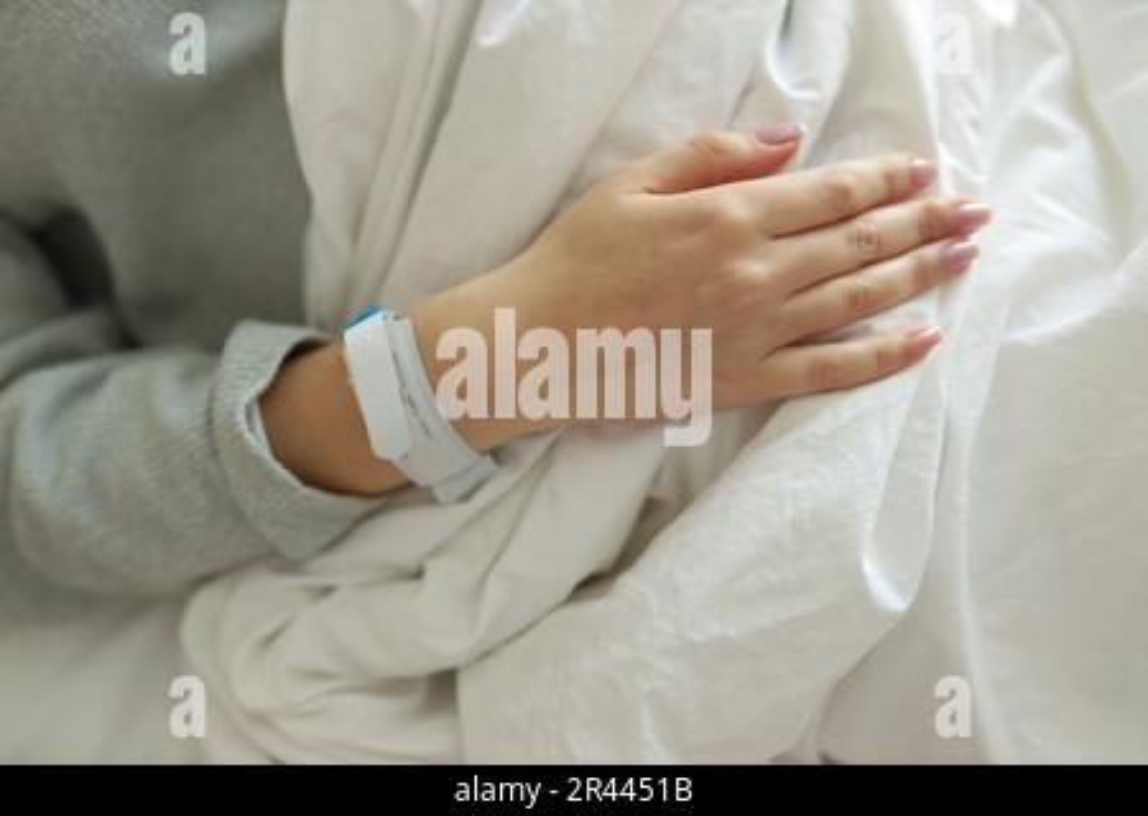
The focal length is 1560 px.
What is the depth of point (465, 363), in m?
0.47
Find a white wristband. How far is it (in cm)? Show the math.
Location: (406, 409)
Endpoints: (358, 317), (460, 498)
Size in the image = √((460 - 358)² + (498 - 317)²) = 208 px
True size ≈ 6.3 cm
Depth = focal length × true size / size in the image = 1560 × 6.3 / 208 = 47.2 cm
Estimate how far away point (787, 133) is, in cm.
46.4
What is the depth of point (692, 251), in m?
0.46
